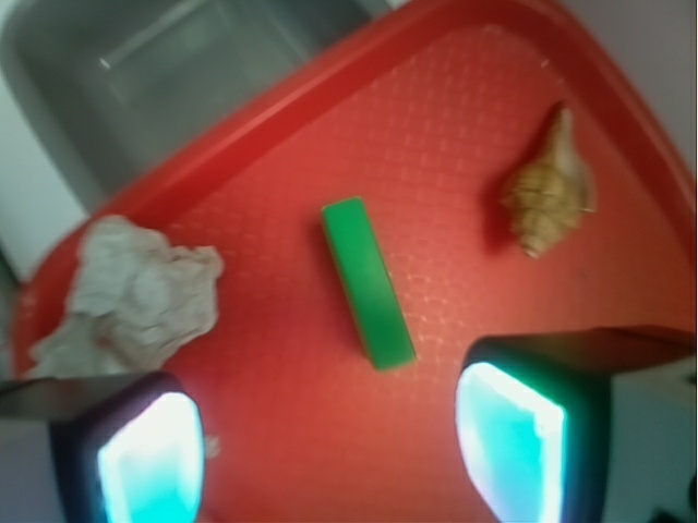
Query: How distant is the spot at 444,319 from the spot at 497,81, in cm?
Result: 11.4 cm
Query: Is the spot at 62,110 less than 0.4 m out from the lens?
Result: yes
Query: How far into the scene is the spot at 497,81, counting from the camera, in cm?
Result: 16.3 cm
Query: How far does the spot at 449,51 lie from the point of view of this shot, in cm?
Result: 16.3 cm
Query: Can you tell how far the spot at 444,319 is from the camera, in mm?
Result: 152 mm
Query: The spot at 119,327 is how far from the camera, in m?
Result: 0.124 m
